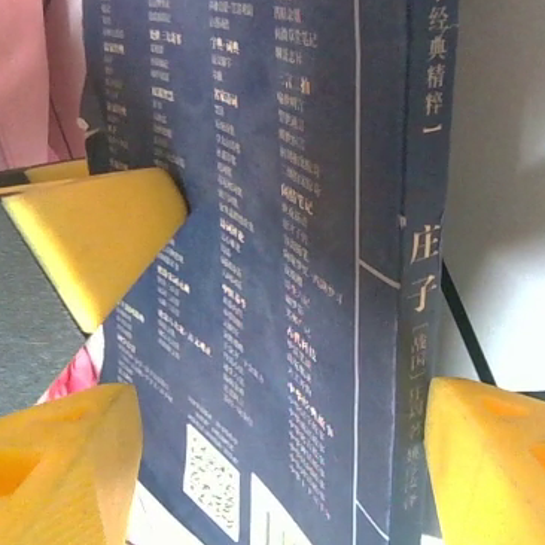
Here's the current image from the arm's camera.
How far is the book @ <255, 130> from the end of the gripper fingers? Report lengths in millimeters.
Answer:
53
